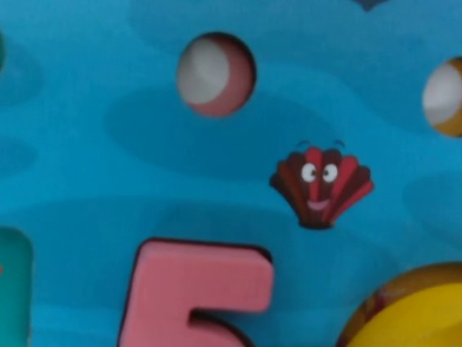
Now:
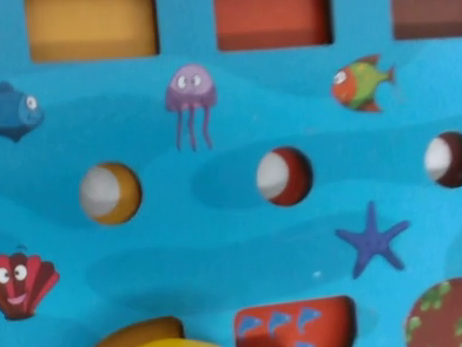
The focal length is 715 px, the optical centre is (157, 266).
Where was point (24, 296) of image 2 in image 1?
[327, 203]
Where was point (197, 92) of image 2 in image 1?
out of view
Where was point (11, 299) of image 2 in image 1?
[311, 202]
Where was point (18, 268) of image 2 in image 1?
[328, 167]
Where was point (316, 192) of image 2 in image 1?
out of view
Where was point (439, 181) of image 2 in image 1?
out of view
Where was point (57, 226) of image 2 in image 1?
[386, 125]
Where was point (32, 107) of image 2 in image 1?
out of view
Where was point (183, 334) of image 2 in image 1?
out of view
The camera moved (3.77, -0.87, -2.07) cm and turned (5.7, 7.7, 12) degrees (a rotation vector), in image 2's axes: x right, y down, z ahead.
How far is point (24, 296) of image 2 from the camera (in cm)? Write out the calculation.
Same point in image 1: (327, 203)
Lens distortion: small
Without the rotation = (327, 203) rotated by (-5.7, -7.7, -12) degrees = (219, 251)
Shift in x = 219 - 24 = 195 px
Pixels from centre = 219 - 157 = 62 px
Depth = (focal length * move right - pixels from centre * move ahead) / shift = (715 * 3.77 - 62 * (-2.07)) / 195 = (2695.55 - (-128.34)) / 195 = 2823.89 / 195 = 14.5 cm
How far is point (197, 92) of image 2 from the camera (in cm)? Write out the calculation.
Same point in image 1: out of view, so can't triangulate
Depth ~ 15.2 cm
